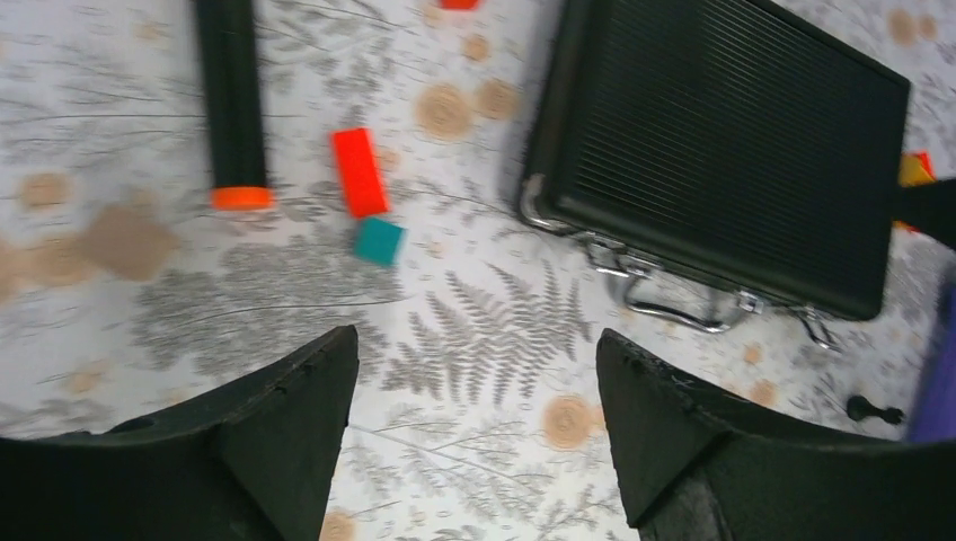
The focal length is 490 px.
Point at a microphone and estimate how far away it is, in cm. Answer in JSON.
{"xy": [231, 102], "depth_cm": 26.6}
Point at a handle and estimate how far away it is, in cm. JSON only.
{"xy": [665, 310], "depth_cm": 37.4}
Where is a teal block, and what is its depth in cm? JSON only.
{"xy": [377, 240], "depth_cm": 29.3}
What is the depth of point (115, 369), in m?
0.270
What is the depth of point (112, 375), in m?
0.269
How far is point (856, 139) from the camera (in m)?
0.368
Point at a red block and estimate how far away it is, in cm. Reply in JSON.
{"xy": [359, 169], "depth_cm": 29.9}
